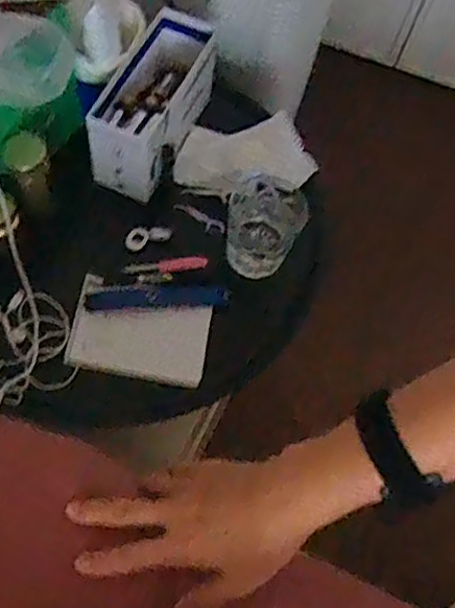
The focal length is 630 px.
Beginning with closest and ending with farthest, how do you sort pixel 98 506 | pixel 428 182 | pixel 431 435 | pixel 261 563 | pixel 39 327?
1. pixel 431 435
2. pixel 261 563
3. pixel 98 506
4. pixel 39 327
5. pixel 428 182

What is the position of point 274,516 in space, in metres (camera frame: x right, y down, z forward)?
(0.030, 0.136, 0.405)

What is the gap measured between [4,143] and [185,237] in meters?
0.238

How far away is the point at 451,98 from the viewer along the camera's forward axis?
1.566 meters

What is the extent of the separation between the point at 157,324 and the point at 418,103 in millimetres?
1164

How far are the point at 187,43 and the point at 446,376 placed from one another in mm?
580

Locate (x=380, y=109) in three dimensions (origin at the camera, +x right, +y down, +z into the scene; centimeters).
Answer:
(38.1, -48.9, 166.9)

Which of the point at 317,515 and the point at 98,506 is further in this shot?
the point at 98,506

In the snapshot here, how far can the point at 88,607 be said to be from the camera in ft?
1.430

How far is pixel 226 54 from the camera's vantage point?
0.940 meters

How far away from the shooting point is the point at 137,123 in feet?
2.376

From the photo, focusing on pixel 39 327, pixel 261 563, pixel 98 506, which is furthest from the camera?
pixel 39 327

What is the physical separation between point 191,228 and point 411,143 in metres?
1.166

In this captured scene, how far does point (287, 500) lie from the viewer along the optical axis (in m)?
0.406

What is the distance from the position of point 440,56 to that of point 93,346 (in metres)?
1.114

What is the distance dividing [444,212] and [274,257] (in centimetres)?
129.3

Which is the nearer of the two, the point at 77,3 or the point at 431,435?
the point at 431,435

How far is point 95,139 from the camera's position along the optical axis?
71.7cm

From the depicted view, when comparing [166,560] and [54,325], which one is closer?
[166,560]

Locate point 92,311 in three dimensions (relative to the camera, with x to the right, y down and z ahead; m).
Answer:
(-0.156, 0.009, 0.715)

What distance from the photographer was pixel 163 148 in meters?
0.741

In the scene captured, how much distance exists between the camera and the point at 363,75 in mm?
1573

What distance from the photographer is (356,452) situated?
1.292ft
